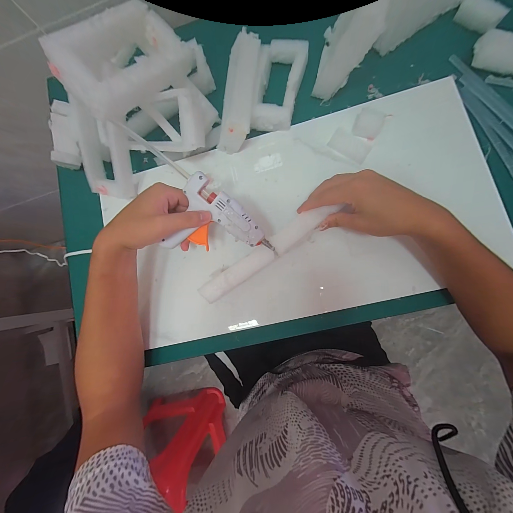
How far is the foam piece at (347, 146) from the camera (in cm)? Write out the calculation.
Opposite edges: (332, 135), (368, 154)
Physical span ≈ 6.2 cm
Apparent span = √((368 - 332)² + (154 - 135)²) = 41 px
Focal length ≈ 220 px
Distance from the camera = focal length · physical span / apparent span = 220 · 6.2 / 41 = 33.3 cm
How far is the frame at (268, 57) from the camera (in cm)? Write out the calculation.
Opposite edges: (286, 39), (273, 131)
Physical span ≈ 14.8 cm
Apparent span = √((286 - 273)² + (131 - 39)²) = 93 px
Distance from the camera = focal length · physical span / apparent span = 220 · 14.8 / 93 = 35.0 cm
